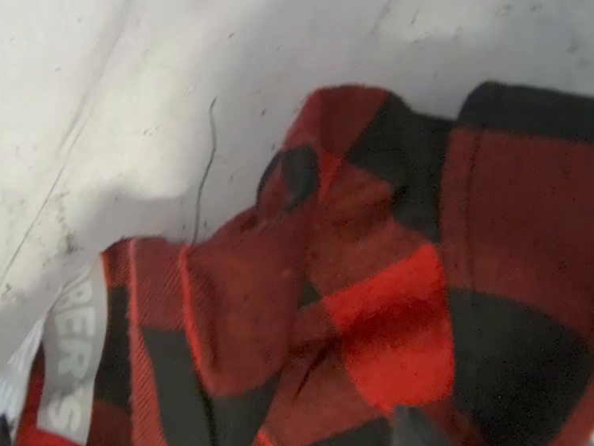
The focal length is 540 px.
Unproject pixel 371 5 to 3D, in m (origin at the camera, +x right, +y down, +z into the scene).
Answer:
(0.021, -0.061, 0.159)

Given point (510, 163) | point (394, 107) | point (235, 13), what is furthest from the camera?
point (235, 13)

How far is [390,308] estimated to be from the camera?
0.175m

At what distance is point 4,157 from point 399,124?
6.72 inches

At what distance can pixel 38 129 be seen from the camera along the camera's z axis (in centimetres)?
20.8

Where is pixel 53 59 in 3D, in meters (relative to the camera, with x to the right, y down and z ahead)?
(-0.100, -0.062, 0.199)

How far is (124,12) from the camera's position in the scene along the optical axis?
185mm

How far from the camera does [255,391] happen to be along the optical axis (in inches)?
5.24

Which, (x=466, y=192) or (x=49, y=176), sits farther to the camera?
(x=49, y=176)

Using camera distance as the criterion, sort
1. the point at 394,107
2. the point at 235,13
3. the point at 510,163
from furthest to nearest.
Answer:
the point at 235,13 → the point at 394,107 → the point at 510,163

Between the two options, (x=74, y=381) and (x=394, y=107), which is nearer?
(x=394, y=107)

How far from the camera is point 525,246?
5.06 inches

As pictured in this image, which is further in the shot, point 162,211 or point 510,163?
point 162,211

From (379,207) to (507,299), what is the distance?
0.131 feet

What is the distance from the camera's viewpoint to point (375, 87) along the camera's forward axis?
0.153 metres

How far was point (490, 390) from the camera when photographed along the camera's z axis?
5.78 inches

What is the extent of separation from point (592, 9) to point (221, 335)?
11.8cm

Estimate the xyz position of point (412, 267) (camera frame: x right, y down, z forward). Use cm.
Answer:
(3.1, 1.1, 16.8)

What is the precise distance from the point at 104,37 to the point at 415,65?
11.3 centimetres

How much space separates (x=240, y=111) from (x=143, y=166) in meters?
0.045

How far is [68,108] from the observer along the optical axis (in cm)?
20.1

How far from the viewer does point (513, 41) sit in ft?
0.495
